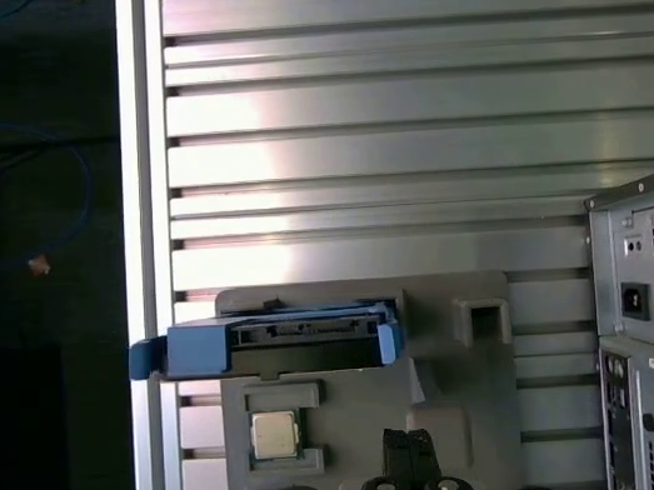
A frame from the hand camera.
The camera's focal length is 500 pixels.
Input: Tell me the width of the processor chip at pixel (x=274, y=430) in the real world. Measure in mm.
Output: About 32 mm
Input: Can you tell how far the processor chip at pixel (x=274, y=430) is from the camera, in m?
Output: About 0.350 m
